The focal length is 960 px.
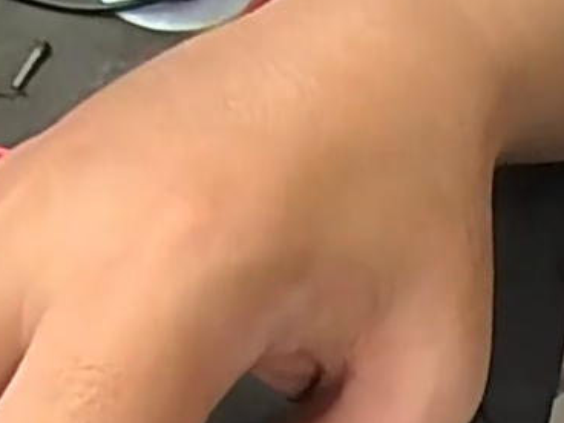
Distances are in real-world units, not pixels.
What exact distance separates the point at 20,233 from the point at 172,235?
24mm

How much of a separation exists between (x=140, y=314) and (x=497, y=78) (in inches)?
4.30

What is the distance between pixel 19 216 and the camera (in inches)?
5.66

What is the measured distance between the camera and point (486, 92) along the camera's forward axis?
20.1cm

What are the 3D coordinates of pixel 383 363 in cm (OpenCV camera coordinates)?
(1.7, 2.6, 16.1)

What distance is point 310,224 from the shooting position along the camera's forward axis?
0.149 m

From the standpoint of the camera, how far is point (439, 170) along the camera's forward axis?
0.176 m

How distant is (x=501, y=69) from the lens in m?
0.208

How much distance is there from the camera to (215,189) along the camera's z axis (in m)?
0.143

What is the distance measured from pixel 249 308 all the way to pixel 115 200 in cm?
2.5

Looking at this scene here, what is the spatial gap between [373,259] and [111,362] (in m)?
0.049

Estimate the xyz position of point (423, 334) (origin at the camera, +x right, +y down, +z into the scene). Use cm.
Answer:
(2.4, 2.1, 16.1)

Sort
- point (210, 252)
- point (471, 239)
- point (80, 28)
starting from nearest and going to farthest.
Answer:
point (210, 252), point (471, 239), point (80, 28)

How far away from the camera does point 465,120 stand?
0.190 metres

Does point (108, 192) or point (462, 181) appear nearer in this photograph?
point (108, 192)

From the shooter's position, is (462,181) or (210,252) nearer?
(210,252)

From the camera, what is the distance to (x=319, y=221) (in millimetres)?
150

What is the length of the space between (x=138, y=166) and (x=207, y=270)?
0.074 feet

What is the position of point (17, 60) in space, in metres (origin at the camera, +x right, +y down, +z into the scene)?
(-0.090, -0.051, 0.335)

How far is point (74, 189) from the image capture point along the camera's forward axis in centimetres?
14.6

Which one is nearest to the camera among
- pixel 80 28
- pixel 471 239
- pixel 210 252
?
pixel 210 252
